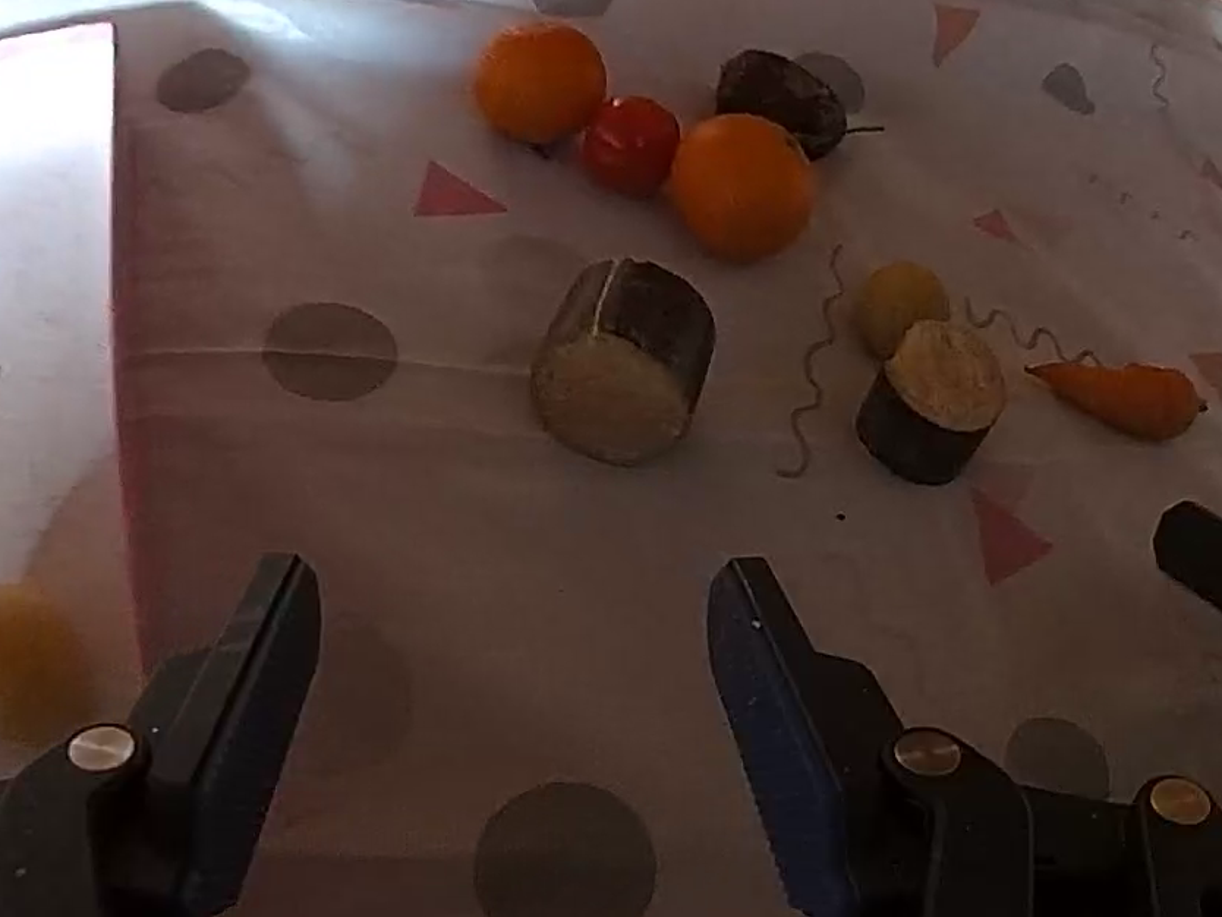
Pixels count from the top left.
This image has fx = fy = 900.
**Would an on-camera flash light the red tomato at pixel (635,136) less strongly than the small yellow fruit at pixel (16,659)?**
Yes

**From the camera's viewpoint, would 'go left of the red tomato at pixel (635,136)' be a good hint for finding the small yellow fruit at pixel (16,659)?**
Yes

**Shove the small yellow fruit at pixel (16,659) toward the dark fruit at pixel (765,84): does it go right or left in this picture?**
Right

**Scanning this photo from bottom to top, which of the dark fruit at pixel (765,84) or the small yellow fruit at pixel (16,659) do you reach last?**
The dark fruit

